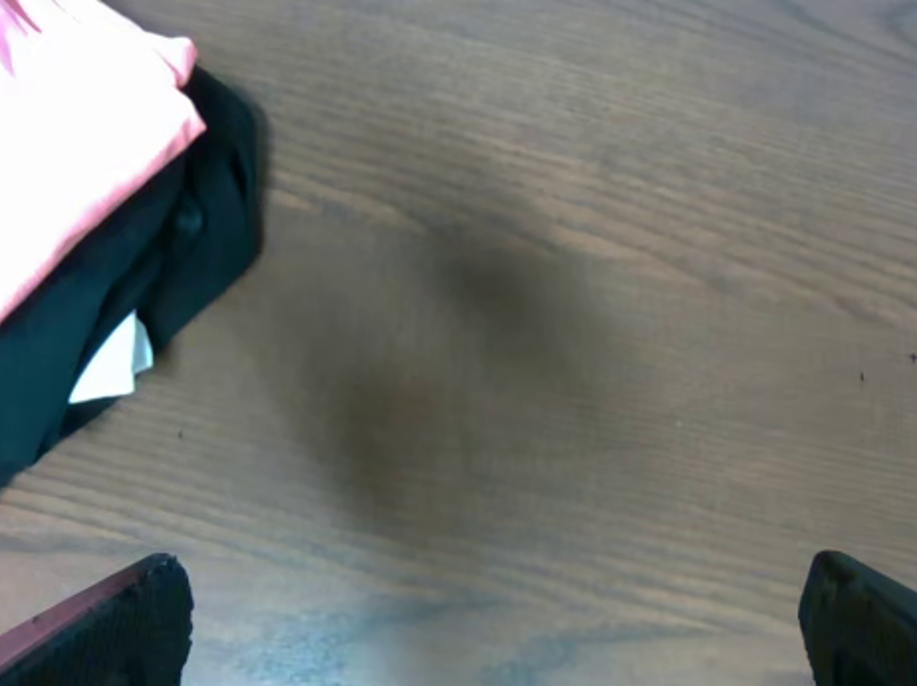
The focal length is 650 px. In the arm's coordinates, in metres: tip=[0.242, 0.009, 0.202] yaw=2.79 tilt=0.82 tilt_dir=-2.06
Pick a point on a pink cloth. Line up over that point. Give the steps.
Pink cloth: pixel (18, 115)
Spot straight below the gripper: (411, 590)
Error right in the picture ≈ -0.145 m
Error up in the picture ≈ 0.148 m
Picture right, in the arm's axes = (cos(yaw), sin(yaw)) = (cos(2.79), sin(2.79)) = (-0.939, 0.344)
Picture up, in the arm's axes = (-sin(yaw), cos(yaw)) = (-0.344, -0.939)
Move = error right * picture right + error up * picture up = -0.145 * (-0.939, 0.344) + 0.148 * (-0.344, -0.939) = (0.085, -0.189) m
Goal = tip + move = (0.242, 0.009) + (0.085, -0.189) = (0.327, -0.180) m
Distance to move = sqrt(0.085^2 + (-0.189)^2) = 0.207 m
Lined up before moving (within 0.02 m)? 0.207 >= 0.02, so no
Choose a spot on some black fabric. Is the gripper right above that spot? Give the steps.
Black fabric: pixel (169, 250)
Spot straight below the gripper: (411, 590)
Error right in the picture ≈ -0.117 m
Error up in the picture ≈ 0.140 m
Picture right, in the arm's axes = (cos(yaw), sin(yaw)) = (cos(2.79), sin(2.79)) = (-0.939, 0.344)
Picture up, in the arm's axes = (-sin(yaw), cos(yaw)) = (-0.344, -0.939)
Move = error right * picture right + error up * picture up = -0.117 * (-0.939, 0.344) + 0.140 * (-0.344, -0.939) = (0.062, -0.172) m
Goal = tip + move = (0.242, 0.009) + (0.062, -0.172) = (0.304, -0.163) m
Distance to move = sqrt(0.062^2 + (-0.172)^2) = 0.183 m
Lined up (within 0.02 m)? 0.183 >= 0.02, so no
